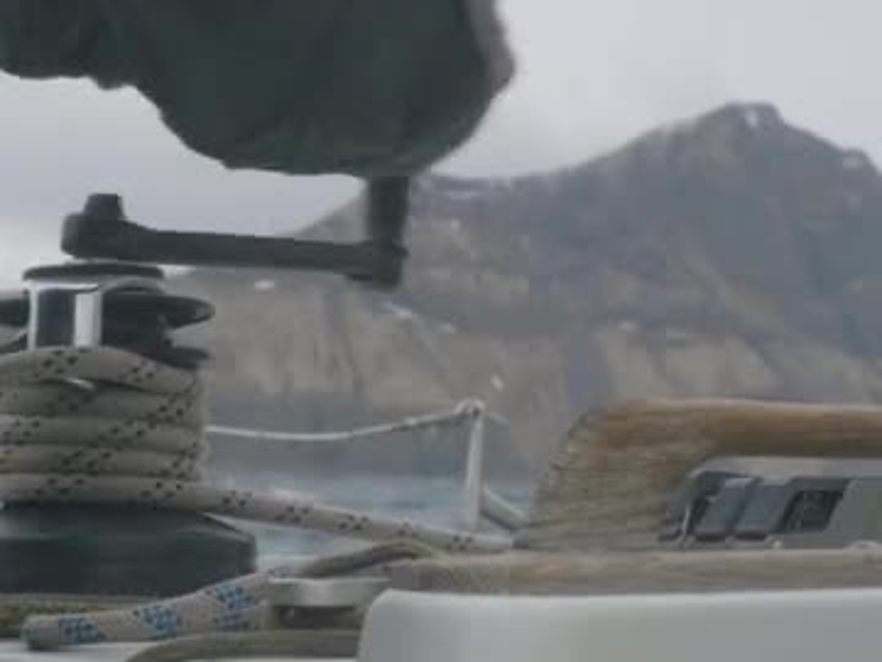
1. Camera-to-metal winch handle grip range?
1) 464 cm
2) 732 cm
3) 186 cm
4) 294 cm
4
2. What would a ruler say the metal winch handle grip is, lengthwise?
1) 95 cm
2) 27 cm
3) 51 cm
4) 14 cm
2
